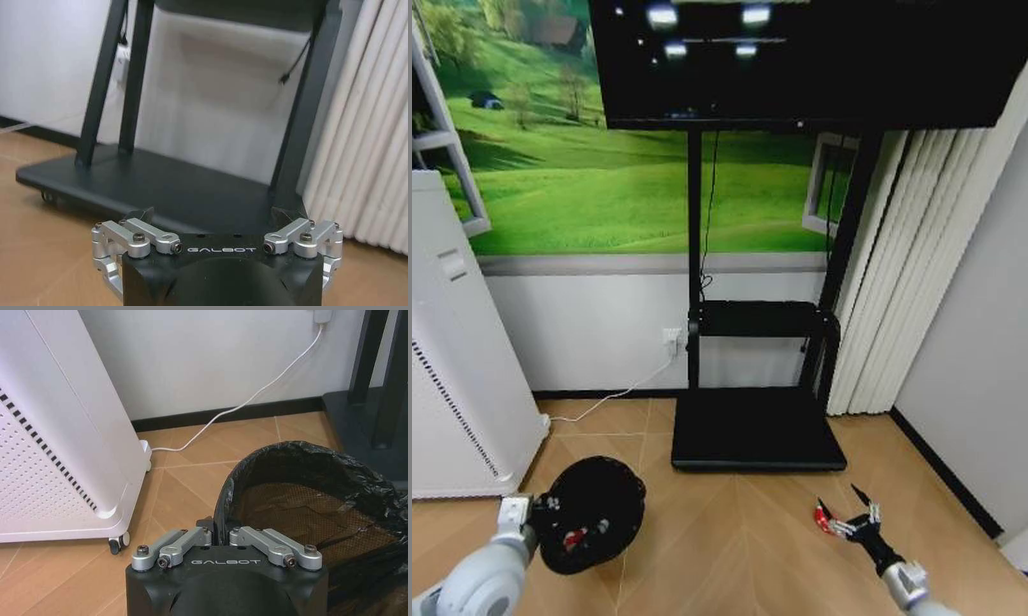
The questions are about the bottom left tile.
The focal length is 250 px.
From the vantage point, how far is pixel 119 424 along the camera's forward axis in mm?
662

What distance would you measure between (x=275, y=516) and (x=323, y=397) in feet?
2.228

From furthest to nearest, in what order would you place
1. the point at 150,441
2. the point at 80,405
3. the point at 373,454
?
the point at 150,441 > the point at 373,454 > the point at 80,405

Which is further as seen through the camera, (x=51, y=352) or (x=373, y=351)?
(x=373, y=351)

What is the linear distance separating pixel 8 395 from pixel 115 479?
0.285 meters

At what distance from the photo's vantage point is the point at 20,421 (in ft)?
1.335

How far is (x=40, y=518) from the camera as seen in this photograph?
1.953 feet

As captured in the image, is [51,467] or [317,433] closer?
[51,467]

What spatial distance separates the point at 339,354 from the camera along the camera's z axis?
79.8cm

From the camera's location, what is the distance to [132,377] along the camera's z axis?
91.4 centimetres

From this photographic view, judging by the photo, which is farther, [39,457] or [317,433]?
[317,433]

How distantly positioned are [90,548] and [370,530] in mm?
673

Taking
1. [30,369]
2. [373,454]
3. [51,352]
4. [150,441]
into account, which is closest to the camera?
[30,369]

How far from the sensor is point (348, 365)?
0.817 meters

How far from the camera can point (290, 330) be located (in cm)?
75.9

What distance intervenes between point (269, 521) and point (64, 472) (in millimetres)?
396

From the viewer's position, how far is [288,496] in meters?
0.313

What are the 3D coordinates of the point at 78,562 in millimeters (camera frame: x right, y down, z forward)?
(-344, 260, 673)

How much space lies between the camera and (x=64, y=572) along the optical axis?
0.657 metres

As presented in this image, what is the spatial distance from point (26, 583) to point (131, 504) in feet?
1.128

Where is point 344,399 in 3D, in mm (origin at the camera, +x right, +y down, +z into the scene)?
(452, -218, 811)

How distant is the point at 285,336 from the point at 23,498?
83.2 cm

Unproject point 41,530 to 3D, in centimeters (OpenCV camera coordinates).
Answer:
(-42.1, 16.6, 63.7)
